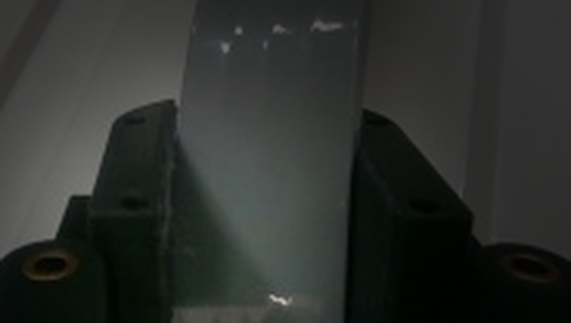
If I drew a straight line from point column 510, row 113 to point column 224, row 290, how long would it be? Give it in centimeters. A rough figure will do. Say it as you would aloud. Seven centimetres
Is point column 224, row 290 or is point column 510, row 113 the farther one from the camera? Point column 510, row 113
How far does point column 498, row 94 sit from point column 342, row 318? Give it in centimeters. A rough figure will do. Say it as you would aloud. Six centimetres
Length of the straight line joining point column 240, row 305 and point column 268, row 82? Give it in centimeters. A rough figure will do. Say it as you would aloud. Three centimetres
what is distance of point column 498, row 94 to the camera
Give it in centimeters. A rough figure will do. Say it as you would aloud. Thirteen centimetres
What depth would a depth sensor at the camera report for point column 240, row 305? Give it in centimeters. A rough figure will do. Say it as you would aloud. Nine centimetres
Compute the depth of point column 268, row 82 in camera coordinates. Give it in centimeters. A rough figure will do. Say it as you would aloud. Nine centimetres
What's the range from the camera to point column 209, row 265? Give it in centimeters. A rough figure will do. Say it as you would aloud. Nine centimetres
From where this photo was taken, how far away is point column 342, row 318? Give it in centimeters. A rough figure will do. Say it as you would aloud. Nine centimetres
